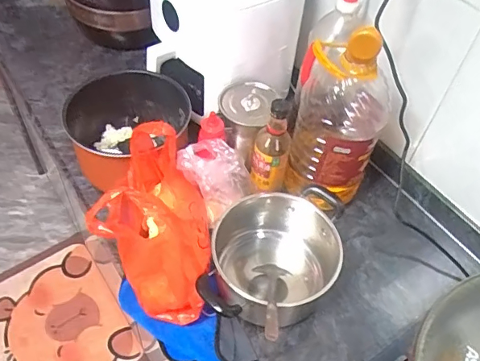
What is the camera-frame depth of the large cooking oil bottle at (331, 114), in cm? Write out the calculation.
Opposite edges: (370, 25), (344, 203)
Physical size across the view ≈ 32.0 cm
Size in the image = sqrt((370 - 344)^2 + (203 - 25)^2) = 180 px
Focal length ≈ 470 px
Distance = focal length * physical size / size in the image = 470 * 32.0 / 180 = 83.6 cm
